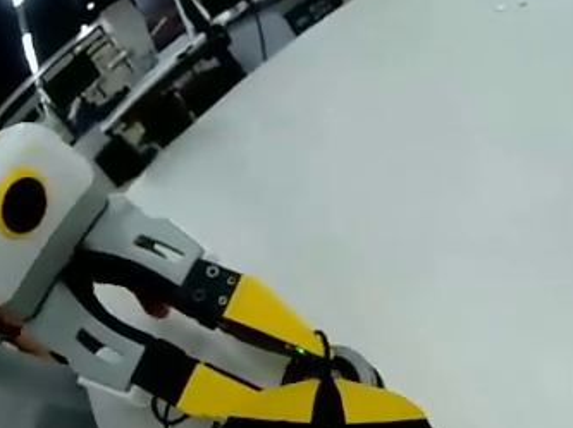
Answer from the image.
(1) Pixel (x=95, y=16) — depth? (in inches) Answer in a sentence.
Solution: Pixel (x=95, y=16) sits 167.9 in from the camera.
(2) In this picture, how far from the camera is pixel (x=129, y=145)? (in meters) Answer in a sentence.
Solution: The z-distance from the camera to pixel (x=129, y=145) is 3.427 m.
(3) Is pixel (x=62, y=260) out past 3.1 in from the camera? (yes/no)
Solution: yes
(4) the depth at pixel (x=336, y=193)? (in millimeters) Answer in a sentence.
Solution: Pixel (x=336, y=193) has a depth from the camera of 250 mm.
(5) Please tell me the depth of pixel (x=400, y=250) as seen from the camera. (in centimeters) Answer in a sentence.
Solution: The range from the camera to pixel (x=400, y=250) is 18.5 cm.
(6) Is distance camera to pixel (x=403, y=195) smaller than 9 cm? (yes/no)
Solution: no
